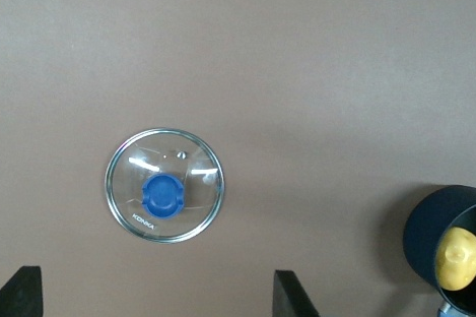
Question: How far apart are the fingertips and the lid?
(1) 352 mm (2) 65 mm (3) 200 mm (4) 114 mm
Answer: 1

